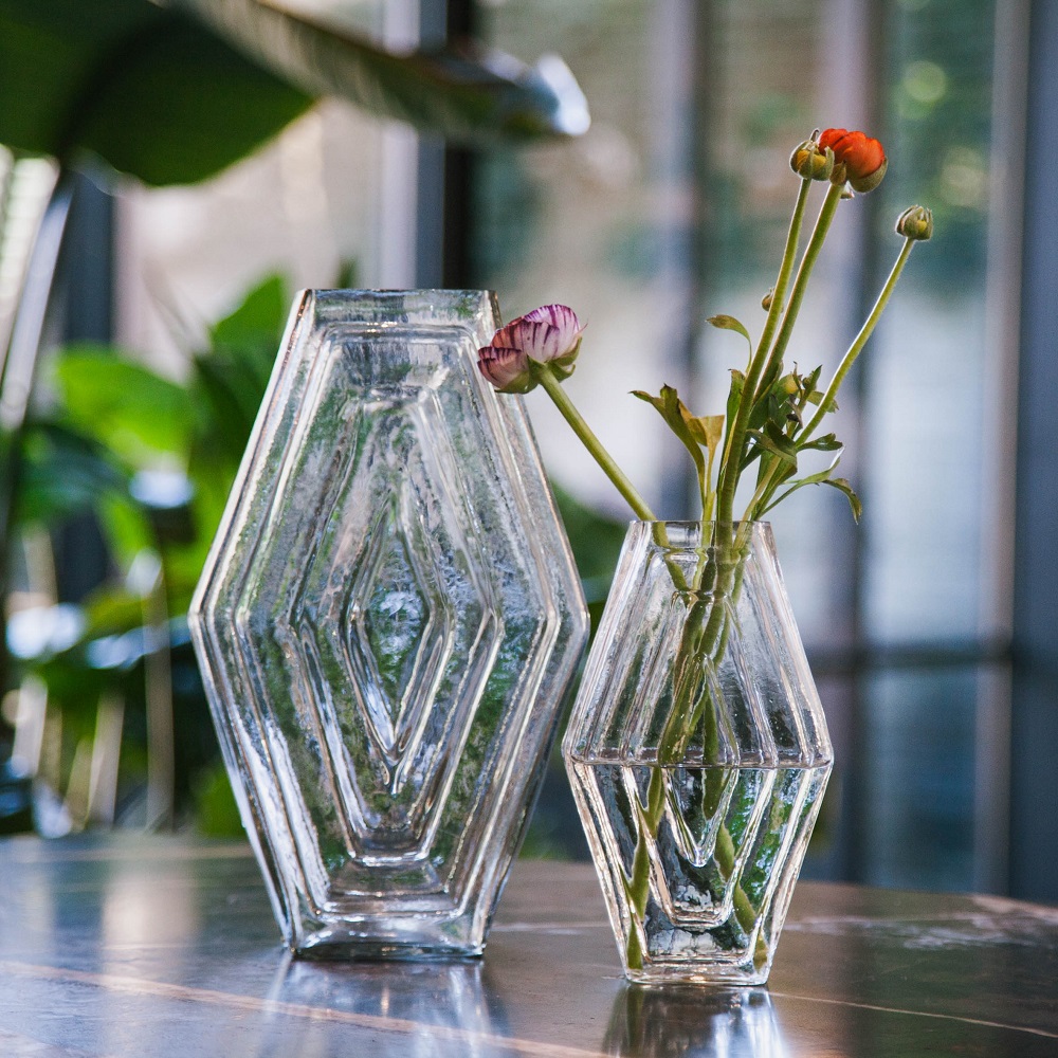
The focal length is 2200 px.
Tell me the actual length of the hexagonal glass vase at (x=386, y=624). I need it in cm. 25.1 cm
how wide would u say the hexagonal glass vase at (x=386, y=624) is
I need it in cm. 15.0 cm
Could you tell me how long the pink ranunculus flower at (x=533, y=346) is in the real world in cm? 3.9 cm
